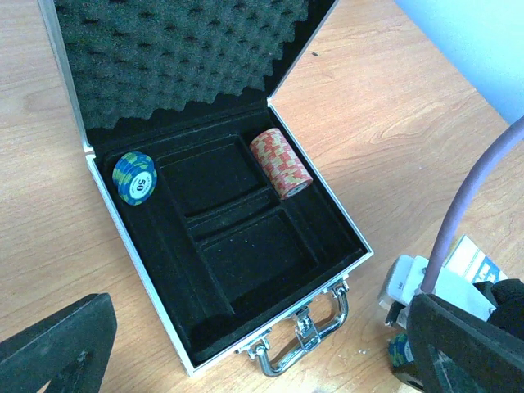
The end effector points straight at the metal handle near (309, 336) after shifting 4.4 centimeters to the right and 16.0 centimeters down.
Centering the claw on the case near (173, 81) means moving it 7.5 centimeters to the left and 4.7 centimeters up.
